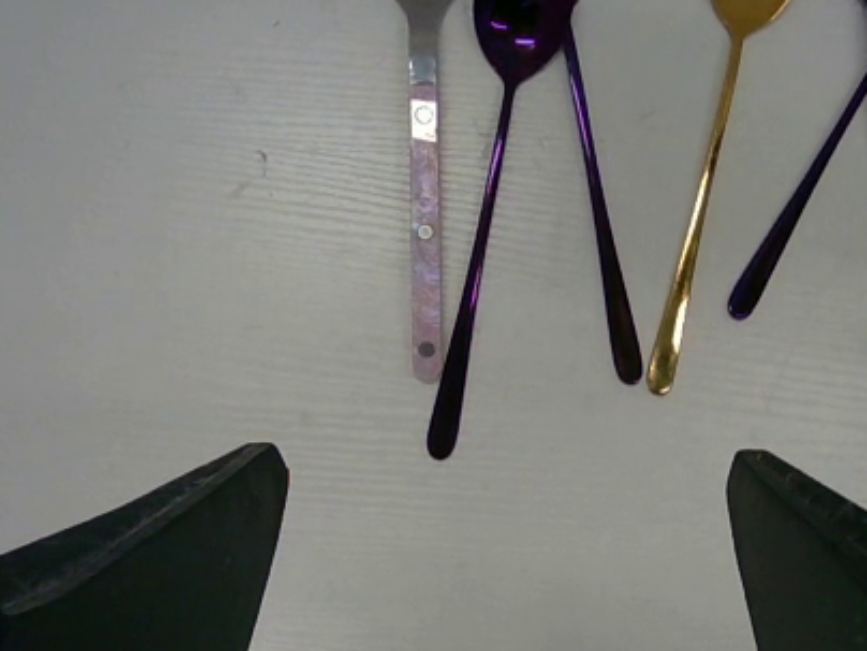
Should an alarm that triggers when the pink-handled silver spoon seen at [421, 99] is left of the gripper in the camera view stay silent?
no

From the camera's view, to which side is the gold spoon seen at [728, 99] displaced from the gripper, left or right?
right

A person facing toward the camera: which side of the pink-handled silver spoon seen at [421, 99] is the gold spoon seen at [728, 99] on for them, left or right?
left

